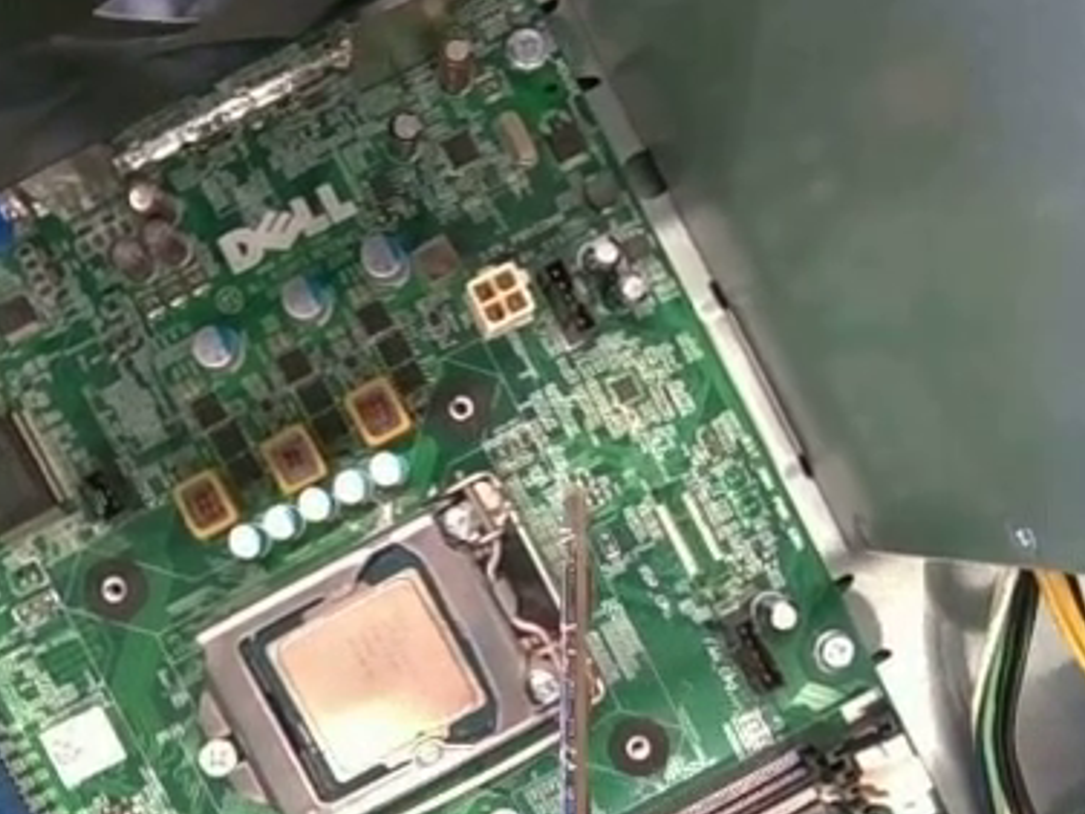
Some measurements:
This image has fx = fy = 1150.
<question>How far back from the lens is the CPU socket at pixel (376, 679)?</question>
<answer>21.7 cm.</answer>
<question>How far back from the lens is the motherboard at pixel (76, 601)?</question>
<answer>22.0 cm.</answer>
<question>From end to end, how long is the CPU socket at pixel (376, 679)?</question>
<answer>6.7 cm.</answer>
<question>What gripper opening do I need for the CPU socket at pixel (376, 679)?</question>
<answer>4.6 cm.</answer>
